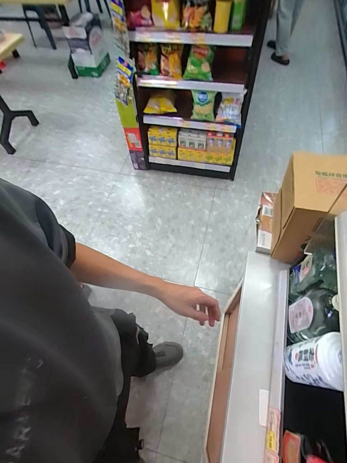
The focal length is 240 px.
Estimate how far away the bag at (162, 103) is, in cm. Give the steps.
Edge pixels: (143, 110), (176, 110)
Physical size ~ 20.9 cm
Apparent size = 176 - 143 = 33 px
Depth = focal length * physical size / apparent size = 240 * 20.9 / 33 = 152.0 cm
